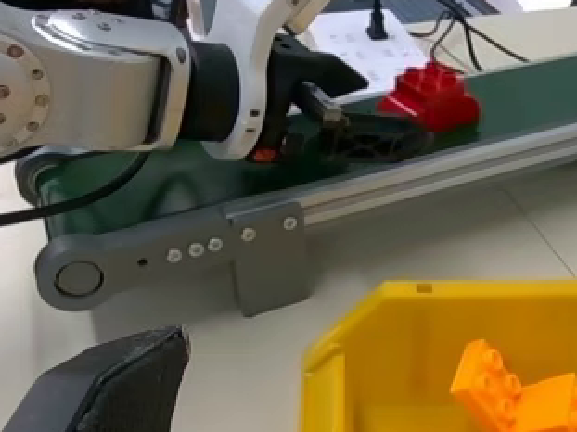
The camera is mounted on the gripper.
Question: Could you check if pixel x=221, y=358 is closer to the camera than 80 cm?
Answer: yes

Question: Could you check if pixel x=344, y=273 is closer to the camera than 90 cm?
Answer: yes

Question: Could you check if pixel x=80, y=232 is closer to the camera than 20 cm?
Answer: no

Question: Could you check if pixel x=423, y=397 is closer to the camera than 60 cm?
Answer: yes

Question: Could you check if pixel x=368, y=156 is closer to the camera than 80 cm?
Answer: yes

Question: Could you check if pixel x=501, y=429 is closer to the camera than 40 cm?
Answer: yes

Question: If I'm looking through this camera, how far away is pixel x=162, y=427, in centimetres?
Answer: 9.1

